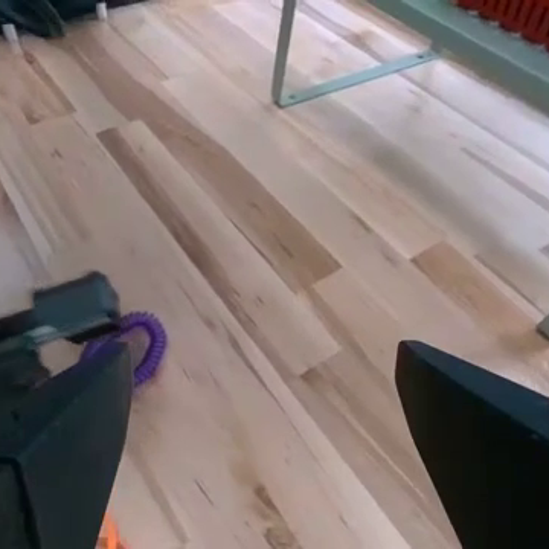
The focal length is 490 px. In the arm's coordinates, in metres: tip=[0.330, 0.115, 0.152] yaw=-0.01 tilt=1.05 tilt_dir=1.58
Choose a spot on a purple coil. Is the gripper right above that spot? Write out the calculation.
Purple coil: pixel (138, 321)
Spot straight below the gripper: (258, 528)
Gap right in the picture: about -0.070 m
Gap up in the picture: about 0.112 m
Picture right, in the arm's axes = (cos(yaw), sin(yaw)) = (cos(-0.01), sin(-0.01)) = (1.000, -0.010)
Picture up, in the arm's axes = (-sin(yaw), cos(yaw)) = (0.010, 1.000)
Move = gap right * picture right + gap up * picture up = -0.070 * (1.000, -0.010) + 0.112 * (0.010, 1.000) = (-0.069, 0.113) m
New position = tip + move = (0.330, 0.115) + (-0.069, 0.113) = (0.261, 0.228) m
Length of the move = sqrt((-0.069)^2 + 0.113^2) = 0.132 m
Lined up (within 0.02 m)? 0.132 >= 0.02, so no
